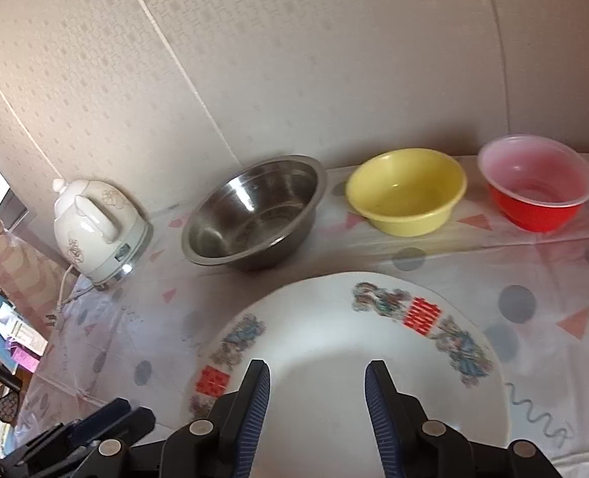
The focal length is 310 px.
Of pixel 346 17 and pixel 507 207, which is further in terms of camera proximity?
pixel 346 17

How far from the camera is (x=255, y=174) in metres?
0.396

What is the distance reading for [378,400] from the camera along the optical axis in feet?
0.282

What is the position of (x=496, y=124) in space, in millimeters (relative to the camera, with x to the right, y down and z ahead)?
(262, -164, 335)

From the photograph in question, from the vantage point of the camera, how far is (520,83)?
284 millimetres

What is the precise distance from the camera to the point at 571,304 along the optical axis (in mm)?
163

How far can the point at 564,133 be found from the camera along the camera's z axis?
0.300m

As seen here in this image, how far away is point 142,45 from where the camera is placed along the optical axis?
0.338m

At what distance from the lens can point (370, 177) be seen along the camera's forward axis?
321 millimetres

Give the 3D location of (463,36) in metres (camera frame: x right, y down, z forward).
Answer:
(0.186, -0.248, 0.271)

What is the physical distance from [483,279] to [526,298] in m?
0.040

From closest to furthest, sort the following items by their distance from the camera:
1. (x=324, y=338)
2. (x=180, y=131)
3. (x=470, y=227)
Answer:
(x=324, y=338) → (x=470, y=227) → (x=180, y=131)

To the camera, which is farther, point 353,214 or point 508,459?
point 353,214

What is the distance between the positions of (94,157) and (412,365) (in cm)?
60.0

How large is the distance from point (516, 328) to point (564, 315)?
0.143ft

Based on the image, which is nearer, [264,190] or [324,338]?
[324,338]

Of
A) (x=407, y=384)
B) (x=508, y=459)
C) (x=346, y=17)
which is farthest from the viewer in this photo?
(x=346, y=17)

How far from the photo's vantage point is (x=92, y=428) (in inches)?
6.26

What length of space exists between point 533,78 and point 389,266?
319 millimetres

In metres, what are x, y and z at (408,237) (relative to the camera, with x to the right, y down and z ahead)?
(0.106, -0.003, 0.280)

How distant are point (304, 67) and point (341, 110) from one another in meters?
0.073

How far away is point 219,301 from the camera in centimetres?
32.2

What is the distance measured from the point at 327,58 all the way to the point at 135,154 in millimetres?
348
